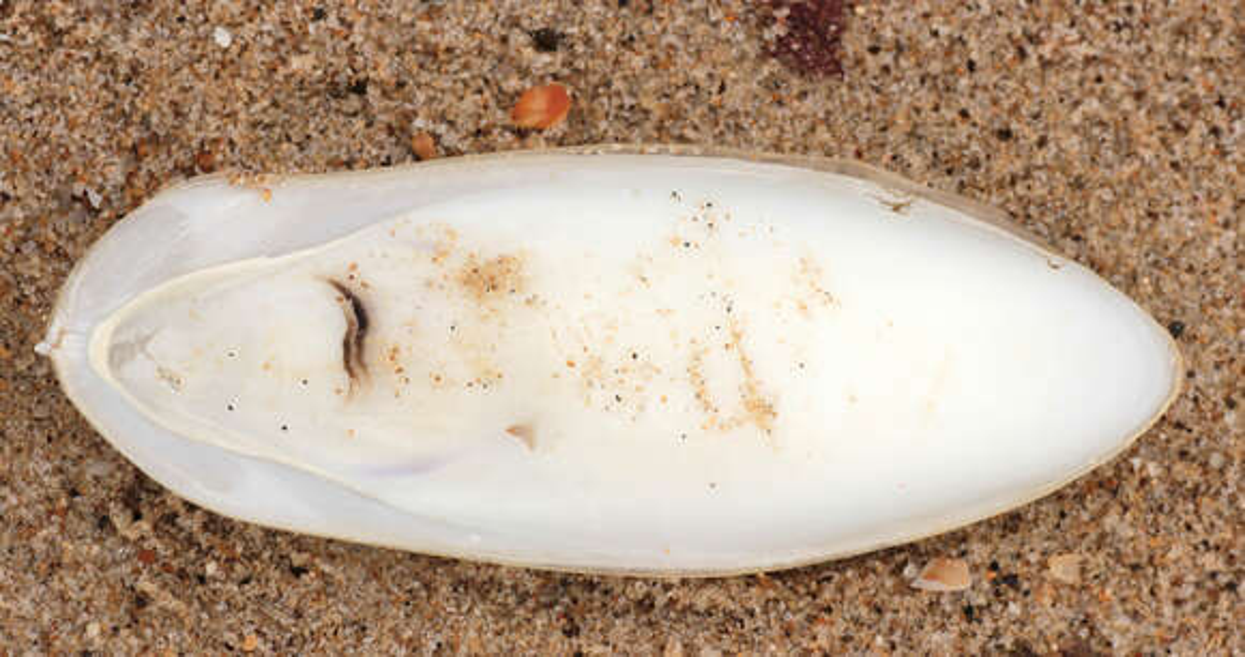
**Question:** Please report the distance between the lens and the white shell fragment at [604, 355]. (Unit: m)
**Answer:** approx. 0.195 m

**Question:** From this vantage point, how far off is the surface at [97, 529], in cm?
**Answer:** approx. 21.3 cm

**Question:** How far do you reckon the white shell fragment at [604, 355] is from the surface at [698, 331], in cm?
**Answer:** approx. 1.2 cm

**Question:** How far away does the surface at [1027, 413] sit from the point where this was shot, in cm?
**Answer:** approx. 20.1 cm

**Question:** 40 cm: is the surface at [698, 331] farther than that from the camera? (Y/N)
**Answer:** N

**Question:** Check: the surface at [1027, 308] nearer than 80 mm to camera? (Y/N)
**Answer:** N

